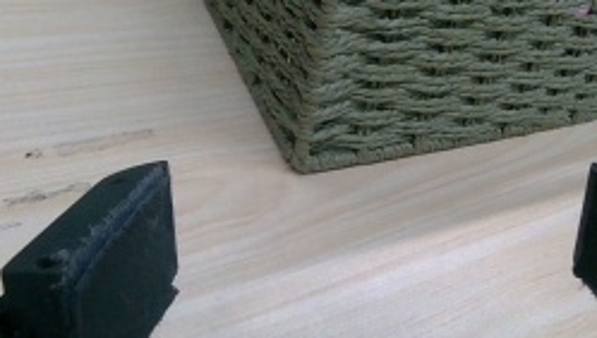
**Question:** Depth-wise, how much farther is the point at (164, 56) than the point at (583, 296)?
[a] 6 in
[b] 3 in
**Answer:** [b] 3 in

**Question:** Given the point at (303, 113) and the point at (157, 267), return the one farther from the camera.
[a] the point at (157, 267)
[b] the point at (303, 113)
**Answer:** [b] the point at (303, 113)

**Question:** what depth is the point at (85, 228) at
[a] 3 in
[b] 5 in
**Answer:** [a] 3 in

